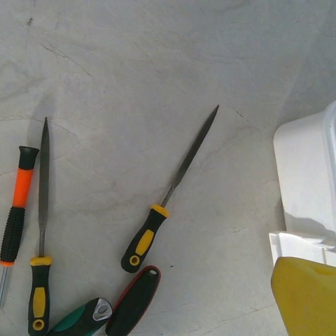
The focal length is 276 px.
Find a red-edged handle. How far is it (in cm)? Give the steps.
Location: (134, 302)
Endpoints: (122, 294), (146, 310)
Size in the image = sqrt((146 - 122)^2 + (310 - 294)^2) = 29 px
Actual size: about 2.4 cm
Depth = focal length * actual size / size in the image = 276 * 2.4 / 29 = 22.8 cm
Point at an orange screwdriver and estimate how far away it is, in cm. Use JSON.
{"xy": [17, 211], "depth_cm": 21.4}
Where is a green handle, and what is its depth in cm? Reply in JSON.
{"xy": [76, 318], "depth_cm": 21.4}
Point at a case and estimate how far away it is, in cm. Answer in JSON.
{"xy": [314, 175], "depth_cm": 22.5}
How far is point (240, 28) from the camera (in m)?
0.28
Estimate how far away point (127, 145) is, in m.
0.25
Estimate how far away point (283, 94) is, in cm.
28.5
